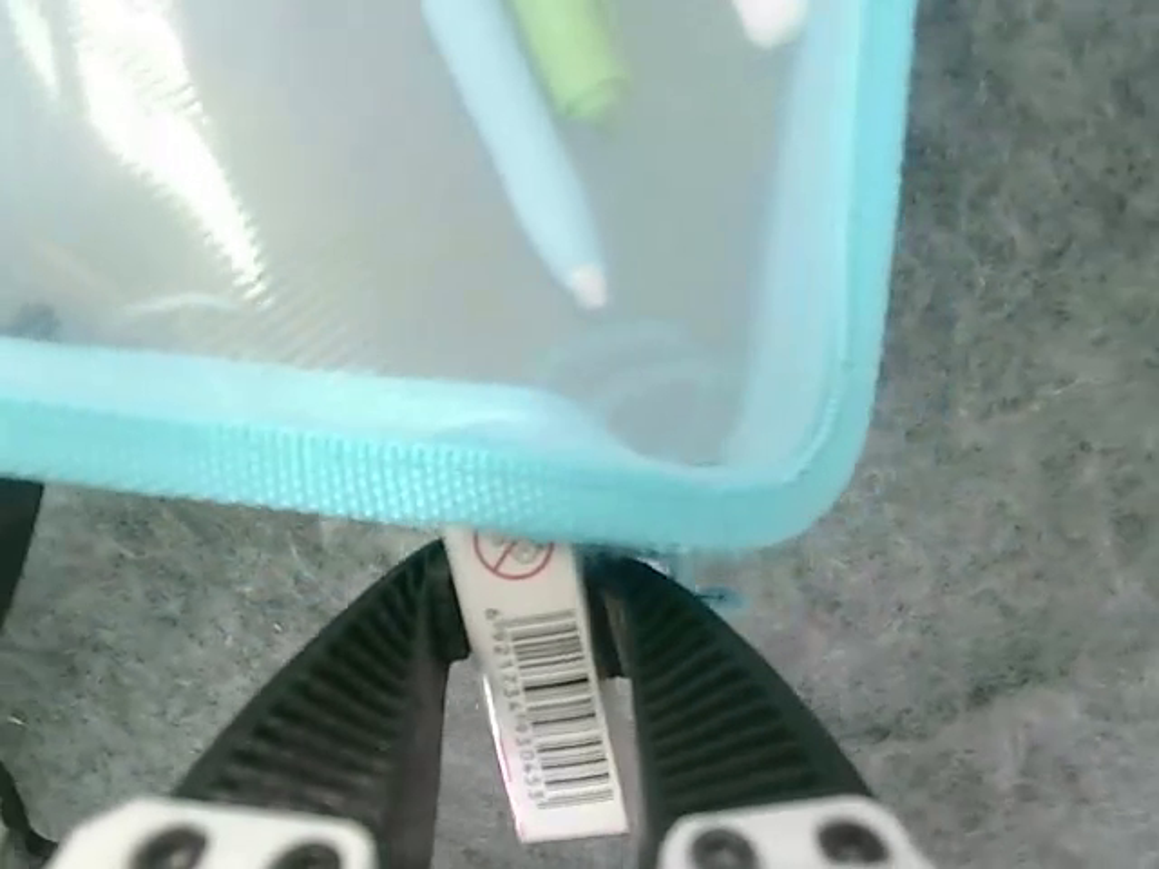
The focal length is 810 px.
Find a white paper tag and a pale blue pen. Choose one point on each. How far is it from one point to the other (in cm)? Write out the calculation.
White paper tag: pixel (538, 716), depth ~ 12.5 cm
Pale blue pen: pixel (524, 180), depth ~ 21.8 cm
Offset across the image ~ 11.2 cm
Depth offset = 21.8 - 12.5 = 9.3 cm
Total distance = sqrt(offset across the image**2 + depth offset**2) = sqrt(11.2**2 + 9.3**2) = 14.6 cm
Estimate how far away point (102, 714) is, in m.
0.24
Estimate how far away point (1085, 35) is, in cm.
18.9
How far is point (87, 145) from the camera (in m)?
0.19
